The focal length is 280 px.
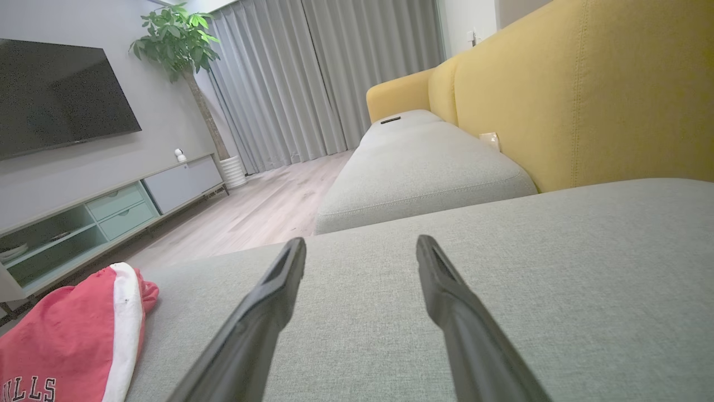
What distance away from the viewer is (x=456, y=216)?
0.421m

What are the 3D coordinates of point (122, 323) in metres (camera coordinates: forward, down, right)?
(0.317, 0.119, -0.278)

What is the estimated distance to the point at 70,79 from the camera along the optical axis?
6.337 feet

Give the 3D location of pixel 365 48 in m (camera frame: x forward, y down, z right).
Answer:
(3.330, -2.138, 0.099)

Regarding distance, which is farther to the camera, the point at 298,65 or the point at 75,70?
the point at 298,65

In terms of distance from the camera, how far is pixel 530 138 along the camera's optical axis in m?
0.647

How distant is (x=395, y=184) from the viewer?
71.2 cm

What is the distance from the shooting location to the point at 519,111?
2.262ft

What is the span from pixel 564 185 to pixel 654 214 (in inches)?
11.66

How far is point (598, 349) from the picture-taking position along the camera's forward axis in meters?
0.182

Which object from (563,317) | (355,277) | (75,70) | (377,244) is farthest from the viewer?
(75,70)

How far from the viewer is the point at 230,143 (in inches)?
152.28

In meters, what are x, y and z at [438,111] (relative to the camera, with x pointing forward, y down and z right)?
(2.013, -0.823, 0.592)

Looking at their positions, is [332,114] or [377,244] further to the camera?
[332,114]

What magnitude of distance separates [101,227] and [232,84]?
2.659 meters

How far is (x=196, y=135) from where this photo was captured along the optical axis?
10.722 ft

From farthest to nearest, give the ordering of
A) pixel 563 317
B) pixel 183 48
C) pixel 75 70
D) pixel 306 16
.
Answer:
1. pixel 306 16
2. pixel 183 48
3. pixel 75 70
4. pixel 563 317

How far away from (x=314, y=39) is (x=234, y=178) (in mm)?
1982

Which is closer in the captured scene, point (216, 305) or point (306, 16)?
point (216, 305)

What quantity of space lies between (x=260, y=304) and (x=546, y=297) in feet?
0.808

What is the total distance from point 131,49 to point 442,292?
3.741 m

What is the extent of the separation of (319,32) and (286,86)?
759mm

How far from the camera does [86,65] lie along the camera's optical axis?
2.058 metres
